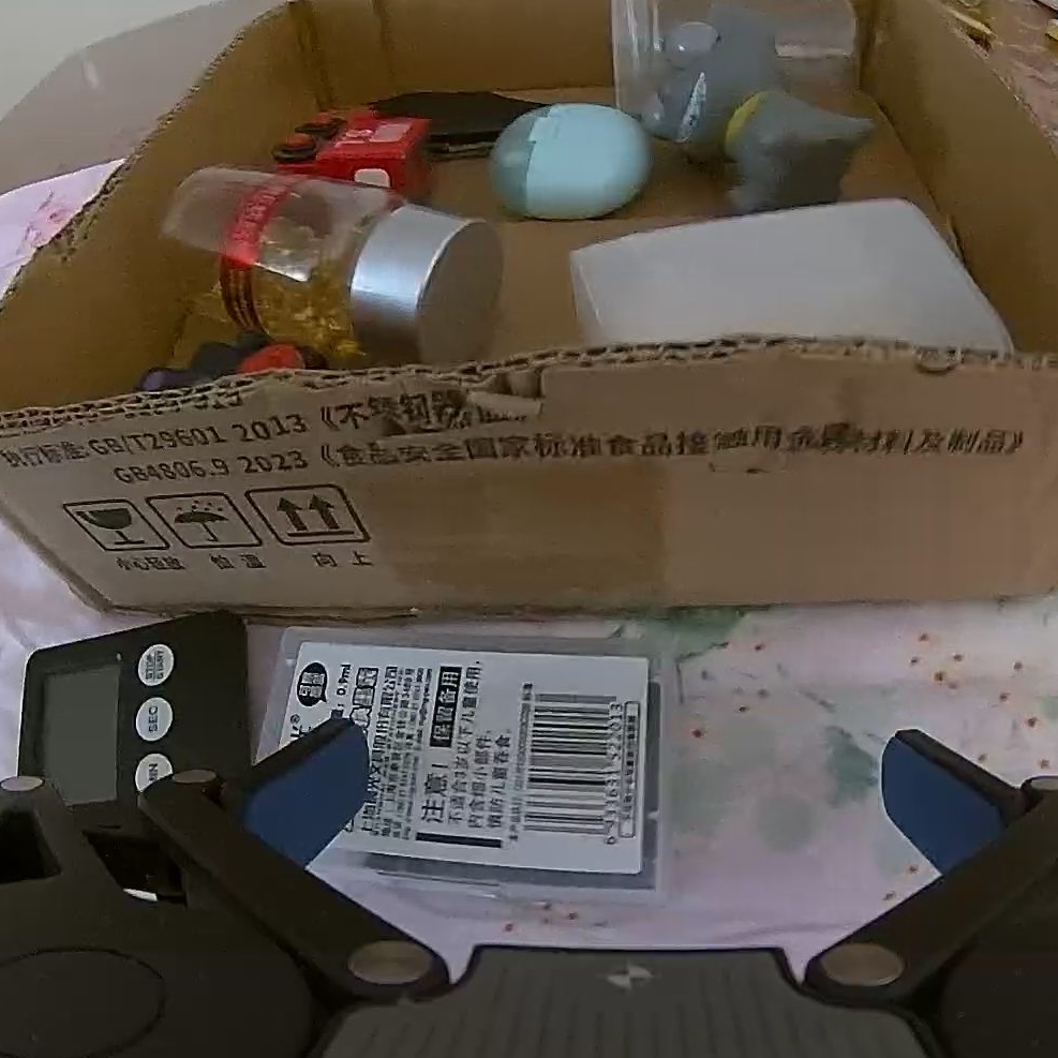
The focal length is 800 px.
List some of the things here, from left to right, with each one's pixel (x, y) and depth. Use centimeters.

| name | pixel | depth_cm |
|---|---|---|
| black digital timer | [105, 718] | 15.7 |
| small red box | [356, 145] | 21.1 |
| clear plastic case | [509, 765] | 15.2 |
| light blue egg-shaped object | [566, 161] | 21.9 |
| gray toy figure | [719, 95] | 20.6 |
| white plastic box | [880, 268] | 15.5 |

